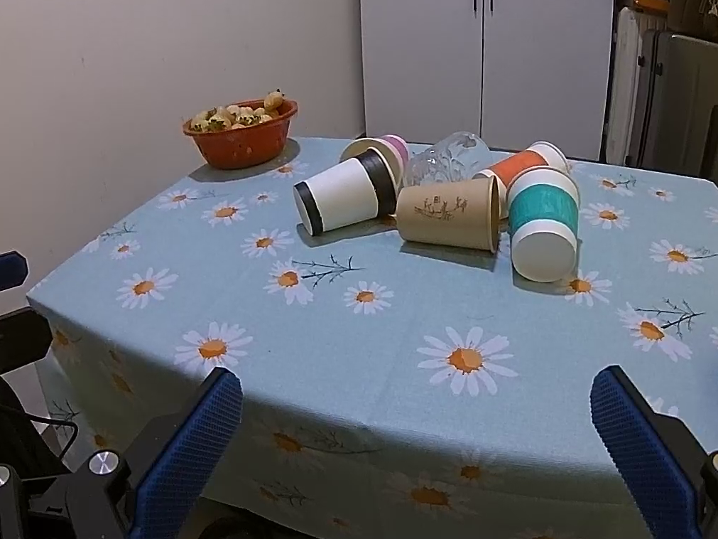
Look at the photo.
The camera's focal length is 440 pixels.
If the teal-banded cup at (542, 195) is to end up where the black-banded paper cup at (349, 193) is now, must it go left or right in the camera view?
left
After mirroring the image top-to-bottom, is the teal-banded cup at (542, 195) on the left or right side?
right
